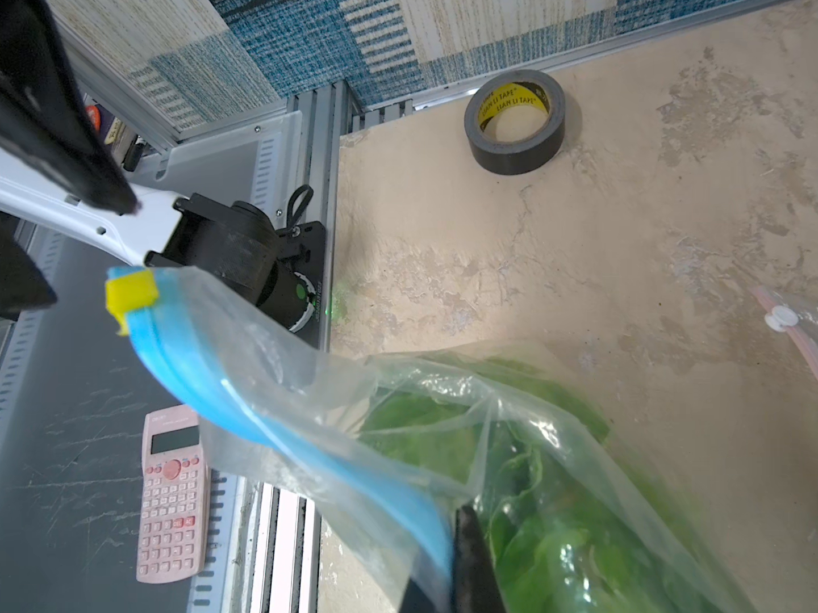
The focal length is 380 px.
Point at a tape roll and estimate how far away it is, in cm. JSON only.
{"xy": [521, 87], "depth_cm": 42.4}
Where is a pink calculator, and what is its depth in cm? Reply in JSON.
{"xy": [173, 461], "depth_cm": 39.2}
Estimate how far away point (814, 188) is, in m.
0.33
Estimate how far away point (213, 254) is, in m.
0.30
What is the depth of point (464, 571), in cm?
7.6
